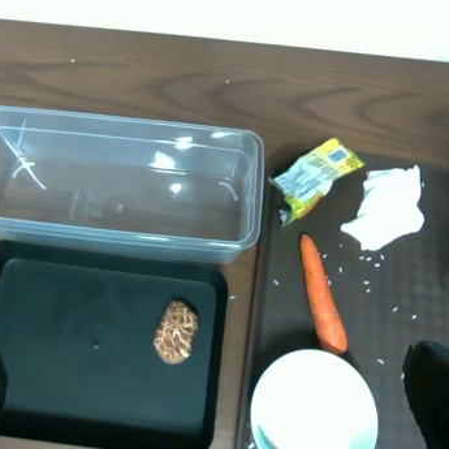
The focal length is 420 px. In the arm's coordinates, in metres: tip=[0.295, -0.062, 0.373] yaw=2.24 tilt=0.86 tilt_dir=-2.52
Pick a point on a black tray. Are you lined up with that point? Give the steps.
Black tray: pixel (63, 306)
Spot straight below the gripper: (181, 387)
Gap right in the image ≈ -0.134 m
Gap up in the image ≈ 0.082 m
Image right, in the arm's axes = (cos(yaw), sin(yaw)) = (cos(2.24), sin(2.24)) = (-0.620, 0.784)
Image up, in the arm's axes = (-sin(yaw), cos(yaw)) = (-0.784, -0.620)
Move = gap right · image right + gap up · image up = -0.134 · (-0.620, 0.784) + 0.082 · (-0.784, -0.620) = (0.019, -0.156) m
Target = tip + move = (0.295, -0.062) + (0.019, -0.156) = (0.314, -0.218) m
Length of the move = √(0.019² + (-0.156)²) = 0.157 m
Lined up (within 0.02 m)? 0.157 ≥ 0.02, so no
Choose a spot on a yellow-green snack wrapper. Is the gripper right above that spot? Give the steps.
Yellow-green snack wrapper: pixel (331, 162)
Spot straight below the gripper: (181, 387)
Gap right in the image ≈ 0.171 m
Gap up in the image ≈ 0.253 m
Image right, in the arm's axes = (cos(yaw), sin(yaw)) = (cos(2.24), sin(2.24)) = (-0.620, 0.784)
Image up, in the arm's axes = (-sin(yaw), cos(yaw)) = (-0.784, -0.620)
Move = gap right · image right + gap up · image up = 0.171 · (-0.620, 0.784) + 0.253 · (-0.784, -0.620) = (-0.304, -0.023) m
Target = tip + move = (0.295, -0.062) + (-0.304, -0.023) = (-0.009, -0.085) m
Length of the move = √((-0.304)² + (-0.023)²) = 0.305 m
Lined up (within 0.02 m)? 0.305 ≥ 0.02, so no
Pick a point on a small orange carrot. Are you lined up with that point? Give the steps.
Small orange carrot: pixel (331, 332)
Spot straight below the gripper: (181, 387)
Gap right in the image ≈ 0.155 m
Gap up in the image ≈ 0.056 m
Image right, in the arm's axes = (cos(yaw), sin(yaw)) = (cos(2.24), sin(2.24)) = (-0.620, 0.784)
Image up, in the arm's axes = (-sin(yaw), cos(yaw)) = (-0.784, -0.620)
Move = gap right · image right + gap up · image up = 0.155 · (-0.620, 0.784) + 0.056 · (-0.784, -0.620) = (-0.140, 0.087) m
Target = tip + move = (0.295, -0.062) + (-0.140, 0.087) = (0.155, 0.025) m
Length of the move = √((-0.140)² + 0.087²) = 0.165 m
Lined up (within 0.02 m)? 0.165 ≥ 0.02, so no
